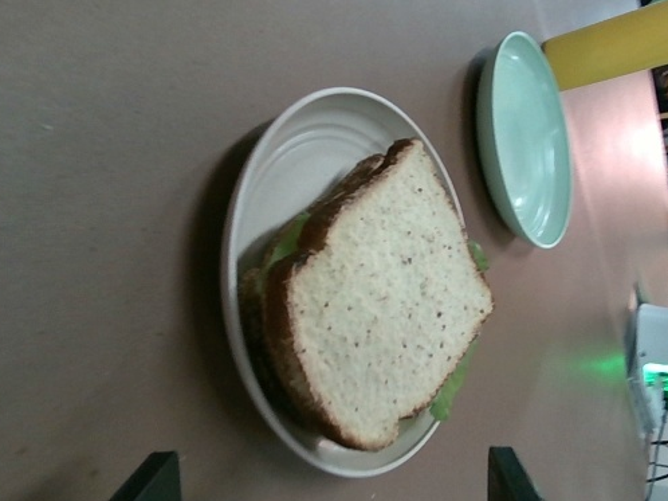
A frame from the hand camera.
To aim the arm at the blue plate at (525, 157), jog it 7 inches to the right and 5 inches up.
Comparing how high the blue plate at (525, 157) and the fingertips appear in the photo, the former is higher.
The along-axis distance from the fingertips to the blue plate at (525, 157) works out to 15 inches.
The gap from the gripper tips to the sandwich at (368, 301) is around 3 inches.
